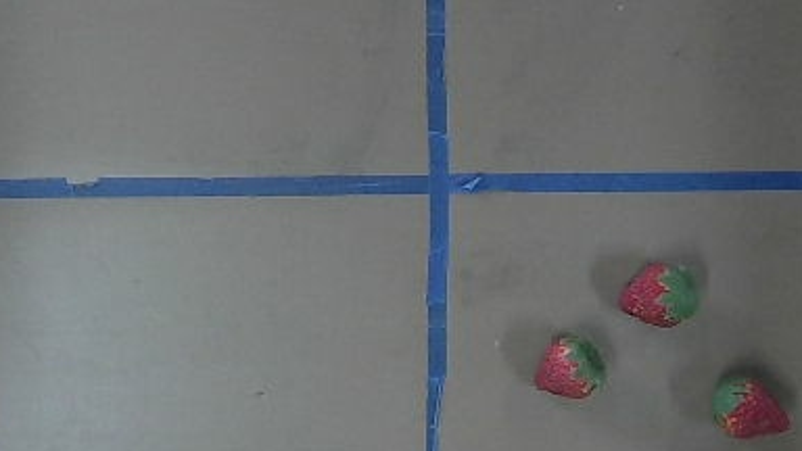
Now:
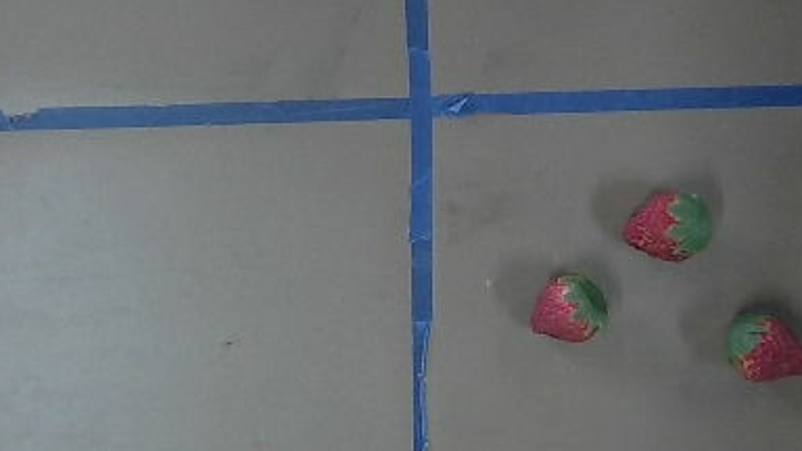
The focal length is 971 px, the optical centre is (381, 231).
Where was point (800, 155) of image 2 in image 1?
[777, 234]
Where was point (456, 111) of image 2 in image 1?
[470, 188]
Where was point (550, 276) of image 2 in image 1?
[552, 338]
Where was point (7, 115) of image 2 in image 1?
[70, 183]
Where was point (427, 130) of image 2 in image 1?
[444, 204]
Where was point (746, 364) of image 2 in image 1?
[729, 422]
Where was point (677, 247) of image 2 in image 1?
[667, 314]
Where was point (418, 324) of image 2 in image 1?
[433, 380]
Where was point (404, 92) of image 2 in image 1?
[424, 171]
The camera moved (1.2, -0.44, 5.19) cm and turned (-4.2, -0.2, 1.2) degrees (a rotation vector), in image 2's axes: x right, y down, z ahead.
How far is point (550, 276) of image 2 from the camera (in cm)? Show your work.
Match in image 1: (552, 338)
Lens distortion: small
With the camera's turn undone = (552, 338) rotated by (4.2, 0.2, -1.2) degrees = (556, 263)
Parallax in y = 263 - 276 = -13 px
Pixels from centre = 263 - 231 = 32 px
Depth = (focal length · move down - pixels from centre · move ahead) / parallax = (971 · (-0.44) - 32 · 5.19) / (-13) = (-427.24 - 166.08) / (-13) = -593.32 / (-13) = 45.6 cm
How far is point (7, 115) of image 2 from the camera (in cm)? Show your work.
Match in image 1: (70, 183)
Lens distortion: small
With the camera's turn undone = (70, 183) rotated by (4.2, 0.2, -1.2) degrees = (70, 118)
Parallax in x = 70 - 7 = 63 px
Pixels from centre = 70 - 381 = -311 px
Depth = (focal length · move right - pixels from centre · move ahead) / parallax = (971 · 1.2 - (-311) · 5.19) / 63 = (1165.2 - (-1614.09)) / 63 = 2779.29 / 63 = 44.1 cm
